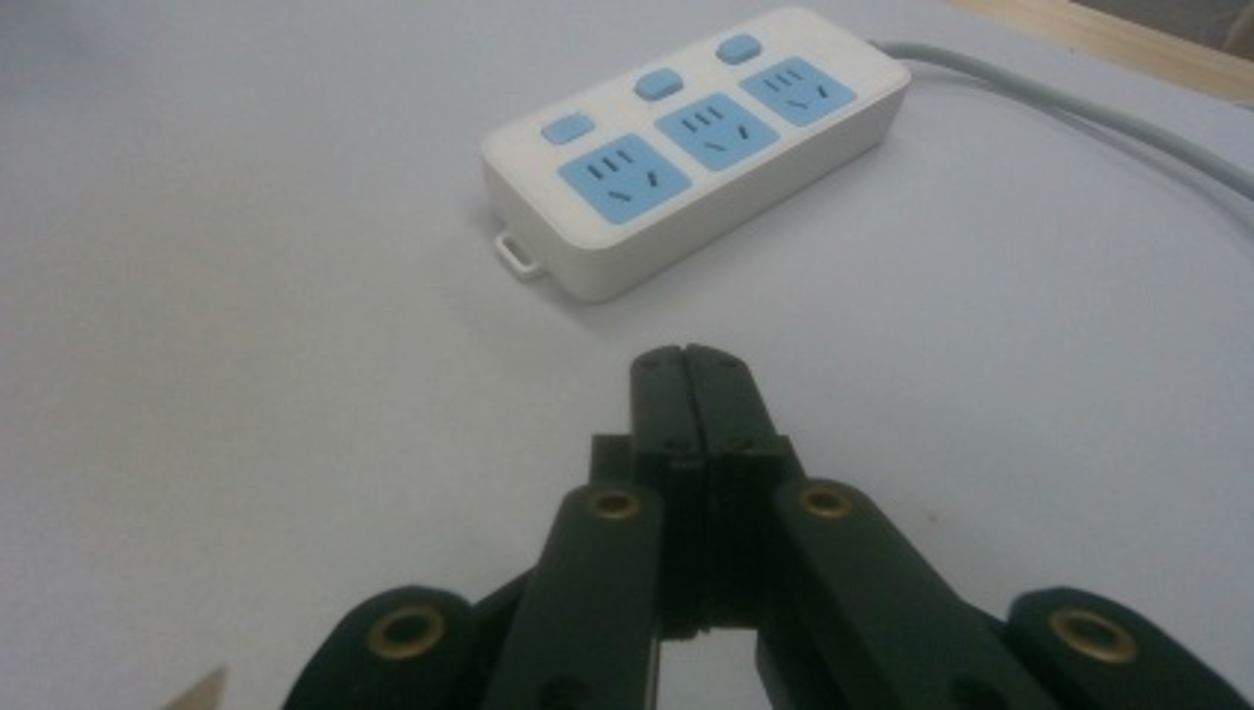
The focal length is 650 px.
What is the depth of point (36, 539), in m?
0.17
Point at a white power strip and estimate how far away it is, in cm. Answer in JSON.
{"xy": [652, 161], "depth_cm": 22.1}
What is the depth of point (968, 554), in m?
0.18
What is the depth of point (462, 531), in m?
0.18
